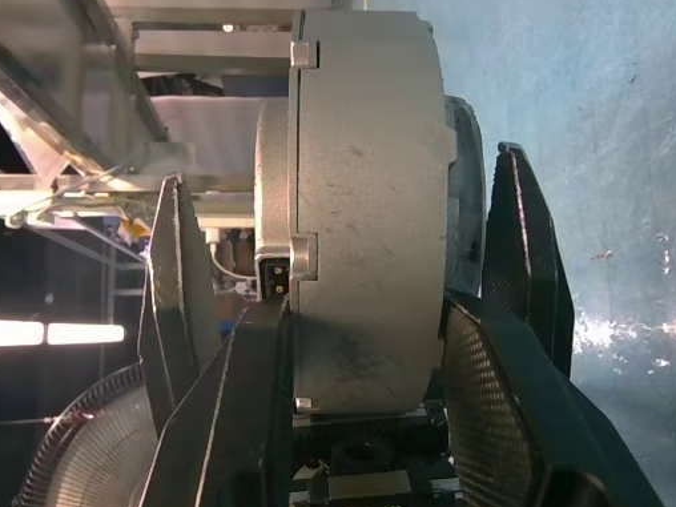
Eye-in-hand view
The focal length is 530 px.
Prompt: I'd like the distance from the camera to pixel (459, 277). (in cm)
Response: Roughly 10.0 centimeters.

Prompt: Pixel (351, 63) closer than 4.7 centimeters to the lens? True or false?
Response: False.

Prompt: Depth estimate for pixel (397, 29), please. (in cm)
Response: Roughly 9.9 centimeters.

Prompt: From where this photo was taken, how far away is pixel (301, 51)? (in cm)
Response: Roughly 9.4 centimeters.

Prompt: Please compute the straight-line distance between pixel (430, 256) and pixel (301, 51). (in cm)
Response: Roughly 4.3 centimeters.

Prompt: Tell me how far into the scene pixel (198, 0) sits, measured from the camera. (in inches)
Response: Roughly 36.5 inches.

